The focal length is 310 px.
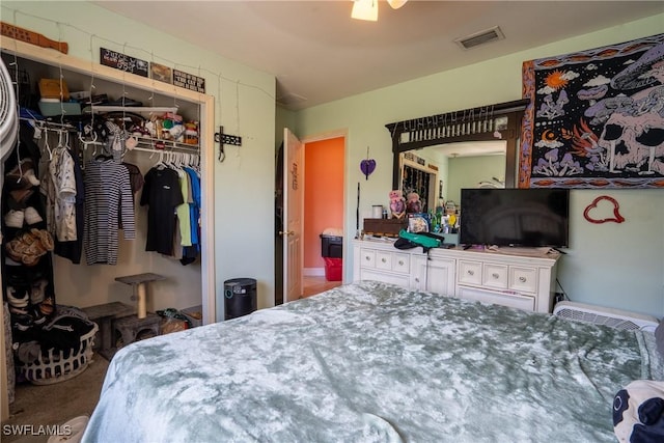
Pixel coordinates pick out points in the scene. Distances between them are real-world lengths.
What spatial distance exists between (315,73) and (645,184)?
2.75 metres

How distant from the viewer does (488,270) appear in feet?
7.84

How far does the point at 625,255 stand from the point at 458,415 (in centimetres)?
232

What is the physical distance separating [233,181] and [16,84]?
4.95 feet

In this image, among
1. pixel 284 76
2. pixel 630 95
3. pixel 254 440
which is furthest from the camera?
pixel 284 76

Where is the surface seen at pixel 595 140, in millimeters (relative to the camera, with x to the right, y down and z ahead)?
(1925, -592, 2303)

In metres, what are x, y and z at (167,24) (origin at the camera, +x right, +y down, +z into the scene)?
(-1.20, -1.44, 2.29)

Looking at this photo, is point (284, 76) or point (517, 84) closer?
point (517, 84)

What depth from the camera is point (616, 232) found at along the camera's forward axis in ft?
7.45

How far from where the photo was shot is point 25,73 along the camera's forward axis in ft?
7.43

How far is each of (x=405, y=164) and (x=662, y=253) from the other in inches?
80.9

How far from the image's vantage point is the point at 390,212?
3.36 meters

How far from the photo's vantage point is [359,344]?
45.9 inches

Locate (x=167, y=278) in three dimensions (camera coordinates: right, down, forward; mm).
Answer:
(-1692, 587, 3236)

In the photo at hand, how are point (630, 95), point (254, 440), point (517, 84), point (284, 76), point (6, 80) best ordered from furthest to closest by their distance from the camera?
point (284, 76)
point (517, 84)
point (630, 95)
point (6, 80)
point (254, 440)

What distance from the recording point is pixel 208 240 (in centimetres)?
274

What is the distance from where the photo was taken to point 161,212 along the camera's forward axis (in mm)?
2885

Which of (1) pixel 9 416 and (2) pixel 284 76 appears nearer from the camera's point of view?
(1) pixel 9 416

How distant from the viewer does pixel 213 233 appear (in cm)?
277

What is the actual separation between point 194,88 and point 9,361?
2200 mm

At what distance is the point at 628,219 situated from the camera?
2230 millimetres

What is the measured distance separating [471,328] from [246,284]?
1986mm

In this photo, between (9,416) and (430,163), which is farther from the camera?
(430,163)
